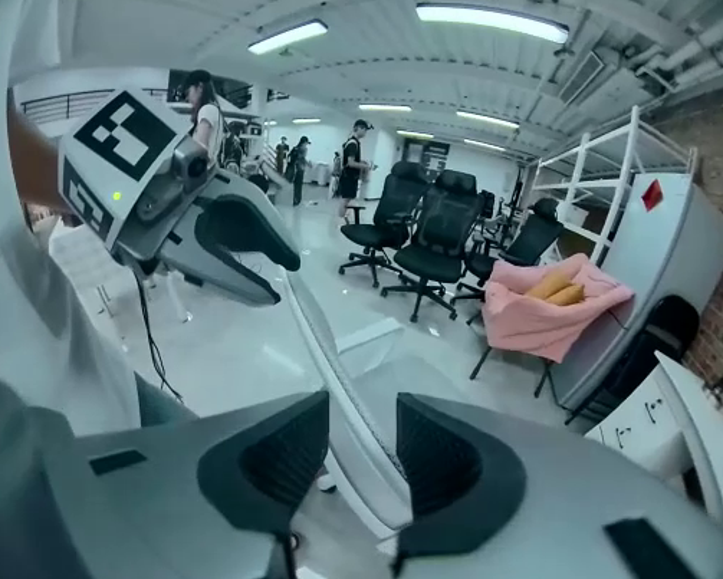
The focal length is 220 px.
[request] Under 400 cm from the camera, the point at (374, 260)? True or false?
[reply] True
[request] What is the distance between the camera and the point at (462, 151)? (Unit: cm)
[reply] 445.9
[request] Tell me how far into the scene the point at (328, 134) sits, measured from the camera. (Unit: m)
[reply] 4.439
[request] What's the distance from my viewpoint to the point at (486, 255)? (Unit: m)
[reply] 1.930
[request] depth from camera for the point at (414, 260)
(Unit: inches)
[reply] 60.6
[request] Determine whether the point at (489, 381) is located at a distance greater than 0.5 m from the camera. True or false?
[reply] True
